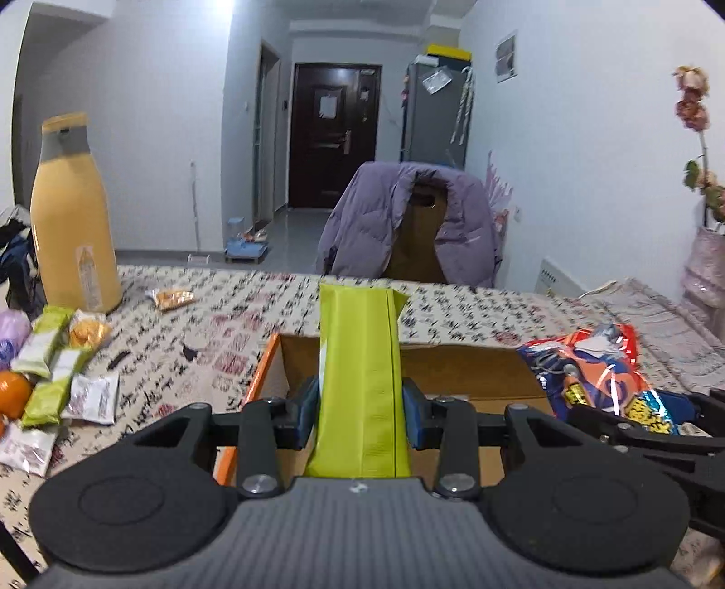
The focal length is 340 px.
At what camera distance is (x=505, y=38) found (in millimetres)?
1586

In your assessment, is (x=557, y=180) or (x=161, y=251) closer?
(x=557, y=180)

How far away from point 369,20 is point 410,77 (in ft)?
5.72

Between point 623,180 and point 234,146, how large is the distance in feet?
8.84

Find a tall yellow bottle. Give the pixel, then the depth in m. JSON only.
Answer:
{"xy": [75, 218], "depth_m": 0.328}

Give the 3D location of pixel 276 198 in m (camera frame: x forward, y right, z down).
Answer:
(4.017, -1.046, -1.294)

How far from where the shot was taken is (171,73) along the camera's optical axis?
1883mm

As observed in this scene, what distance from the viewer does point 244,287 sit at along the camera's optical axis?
52.7 centimetres

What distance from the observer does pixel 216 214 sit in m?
2.43

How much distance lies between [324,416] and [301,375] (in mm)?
204

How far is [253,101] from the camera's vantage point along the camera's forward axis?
269.3 centimetres

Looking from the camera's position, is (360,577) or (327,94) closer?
(360,577)

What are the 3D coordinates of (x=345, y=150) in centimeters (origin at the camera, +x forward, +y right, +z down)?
(416.3, -19.7, -200.5)

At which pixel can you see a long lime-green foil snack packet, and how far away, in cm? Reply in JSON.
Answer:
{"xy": [360, 376], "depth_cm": 12.5}

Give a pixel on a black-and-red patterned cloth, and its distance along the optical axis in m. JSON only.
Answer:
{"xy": [227, 317], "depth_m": 0.437}

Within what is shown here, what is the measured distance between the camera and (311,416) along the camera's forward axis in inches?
4.39

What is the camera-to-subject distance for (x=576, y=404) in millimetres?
162

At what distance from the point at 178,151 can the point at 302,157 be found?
2.24 m

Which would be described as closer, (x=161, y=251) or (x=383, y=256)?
(x=383, y=256)

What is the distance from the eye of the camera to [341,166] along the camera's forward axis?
4257mm
